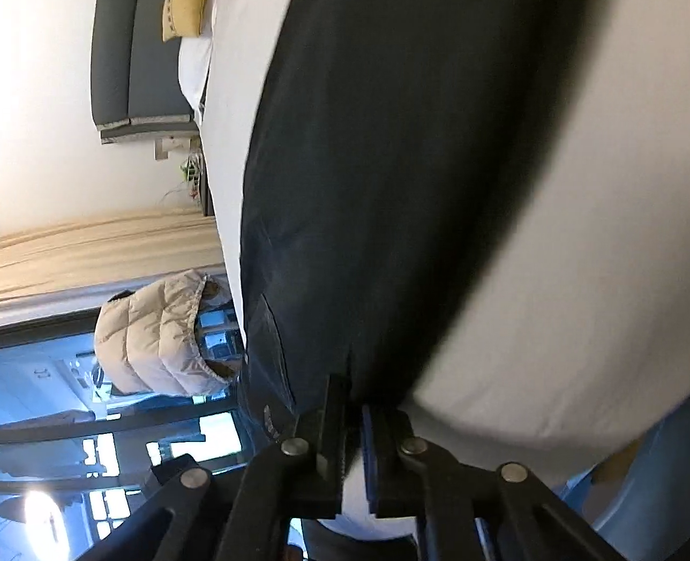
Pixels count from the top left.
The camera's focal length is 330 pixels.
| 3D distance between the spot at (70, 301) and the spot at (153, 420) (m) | 0.86 |
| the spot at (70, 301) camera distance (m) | 1.38 |
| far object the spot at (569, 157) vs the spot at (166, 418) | spot at (166, 418) |
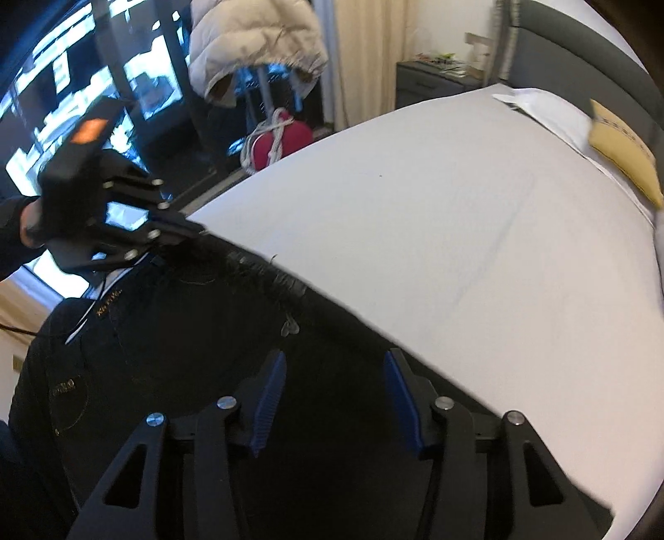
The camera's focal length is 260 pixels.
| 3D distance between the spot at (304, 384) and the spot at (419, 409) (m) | 0.13 |
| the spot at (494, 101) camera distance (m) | 0.58 |
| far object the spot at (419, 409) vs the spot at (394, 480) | spot at (394, 480) |
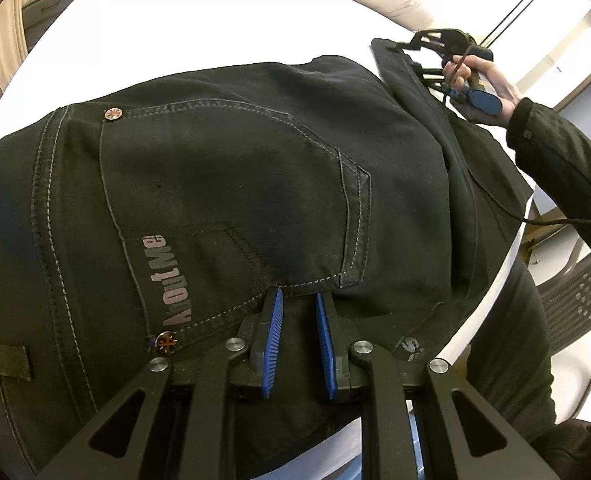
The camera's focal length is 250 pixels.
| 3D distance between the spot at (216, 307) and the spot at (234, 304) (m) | 0.01 |
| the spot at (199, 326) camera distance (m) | 0.11 |
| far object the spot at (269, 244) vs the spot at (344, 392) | spot at (269, 244) |
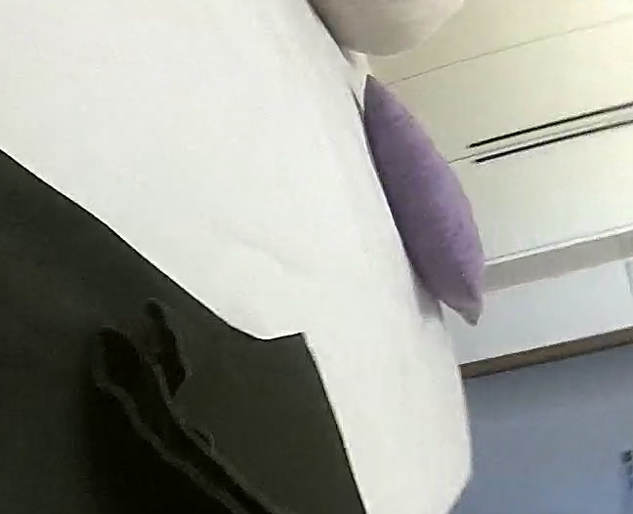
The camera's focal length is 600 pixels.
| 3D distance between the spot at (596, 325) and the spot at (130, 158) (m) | 2.65 |
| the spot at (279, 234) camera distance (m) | 0.51 |
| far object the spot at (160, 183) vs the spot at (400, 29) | spot at (400, 29) |
